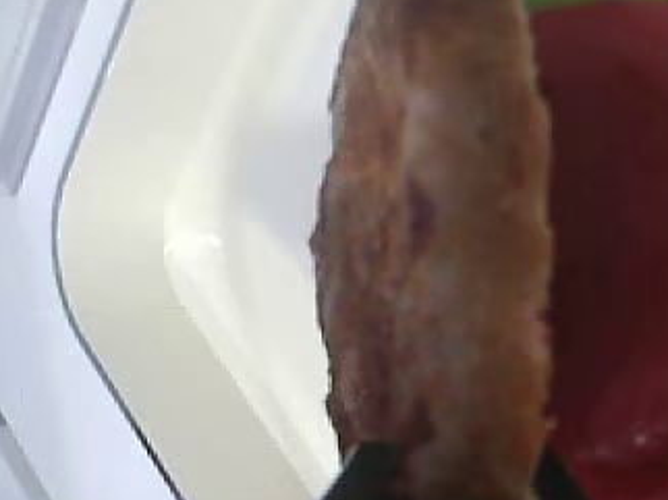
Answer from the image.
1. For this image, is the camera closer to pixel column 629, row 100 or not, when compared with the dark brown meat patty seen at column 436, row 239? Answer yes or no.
No
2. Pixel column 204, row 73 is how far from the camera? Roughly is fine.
24 centimeters
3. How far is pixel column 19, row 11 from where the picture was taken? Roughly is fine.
30 centimeters
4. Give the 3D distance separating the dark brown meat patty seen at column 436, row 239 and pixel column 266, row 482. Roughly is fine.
16 centimeters
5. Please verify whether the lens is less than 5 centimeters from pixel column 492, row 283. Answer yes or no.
No
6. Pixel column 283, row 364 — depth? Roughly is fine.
24 centimeters
